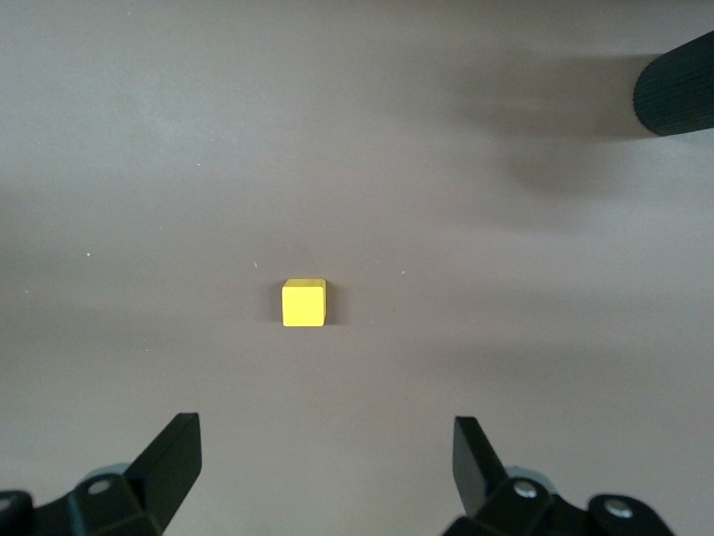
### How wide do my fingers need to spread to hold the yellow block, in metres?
approximately 0.051 metres

